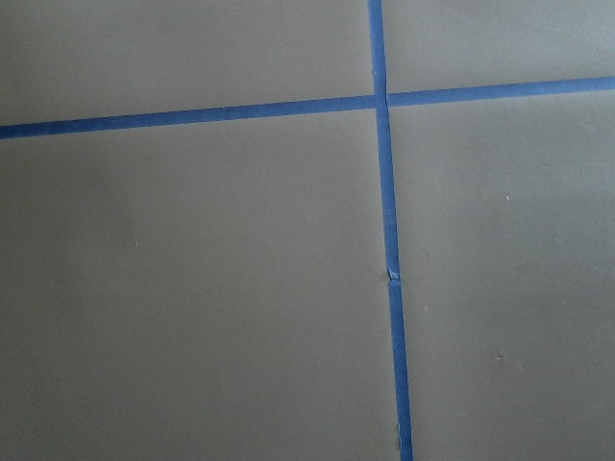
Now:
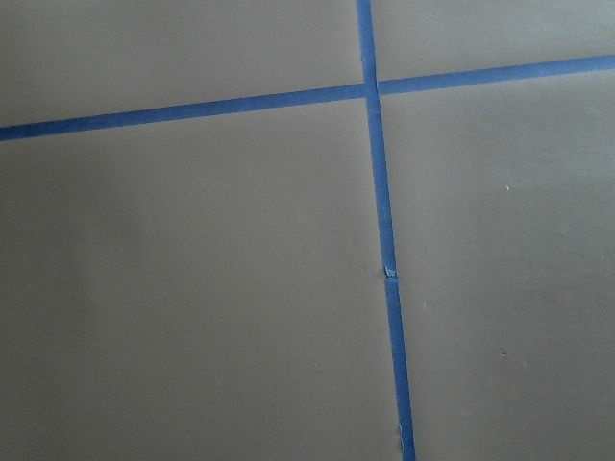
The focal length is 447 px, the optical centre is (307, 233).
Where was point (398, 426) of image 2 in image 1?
[397, 424]
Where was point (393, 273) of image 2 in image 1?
[396, 275]
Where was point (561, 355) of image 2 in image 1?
[555, 360]
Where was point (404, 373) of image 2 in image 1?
[404, 372]
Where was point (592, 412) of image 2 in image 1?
[583, 416]
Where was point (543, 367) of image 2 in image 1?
[537, 371]
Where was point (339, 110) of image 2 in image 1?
[350, 119]
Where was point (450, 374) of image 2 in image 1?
[448, 374]
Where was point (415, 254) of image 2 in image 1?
[418, 258]
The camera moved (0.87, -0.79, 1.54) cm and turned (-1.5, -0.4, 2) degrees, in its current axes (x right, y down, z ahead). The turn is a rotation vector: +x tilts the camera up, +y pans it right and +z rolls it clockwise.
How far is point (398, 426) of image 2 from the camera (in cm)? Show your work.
Match in image 1: (397, 424)
Lens distortion: small
Without the rotation = (397, 424) rotated by (1.5, 0.4, -2) degrees = (406, 407)
Shift in y = 407 - 426 = -19 px
Pixels from centre = 407 - 233 = 174 px
Depth = (focal length * move down - pixels from centre * move ahead) / shift = (447 * (-0.79) - 174 * 1.54) / (-19) = (-353.13 - 267.96) / (-19) = -621.09 / (-19) = 32.7 cm
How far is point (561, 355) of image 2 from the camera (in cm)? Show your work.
Match in image 1: (555, 360)
Lens distortion: small
Without the rotation = (555, 360) rotated by (1.5, 0.4, -2) degrees = (561, 339)
Shift in y = 339 - 355 = -16 px
Pixels from centre = 339 - 233 = 106 px
Depth = (focal length * move down - pixels from centre * move ahead) / shift = (447 * (-0.79) - 106 * 1.54) / (-16) = (-353.13 - 163.24) / (-16) = -516.37 / (-16) = 32.3 cm
